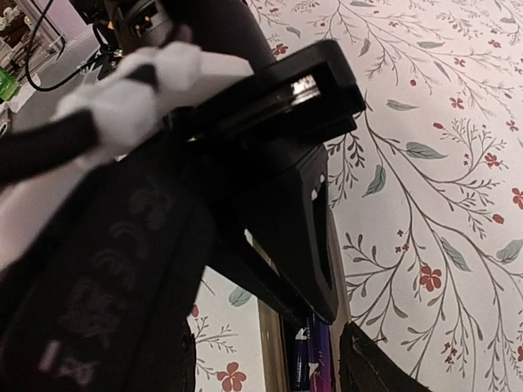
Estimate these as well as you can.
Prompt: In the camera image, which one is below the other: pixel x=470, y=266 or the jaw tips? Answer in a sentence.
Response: The jaw tips appear below pixel x=470, y=266 in the camera image.

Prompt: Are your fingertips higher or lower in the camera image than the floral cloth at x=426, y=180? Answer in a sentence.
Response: The fingertips are lower in the camera image.

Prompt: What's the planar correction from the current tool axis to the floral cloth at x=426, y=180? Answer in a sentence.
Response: Go 109 mm to the right and 25 mm up.

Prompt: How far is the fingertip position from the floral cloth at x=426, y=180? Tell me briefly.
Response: Roughly 144 mm.

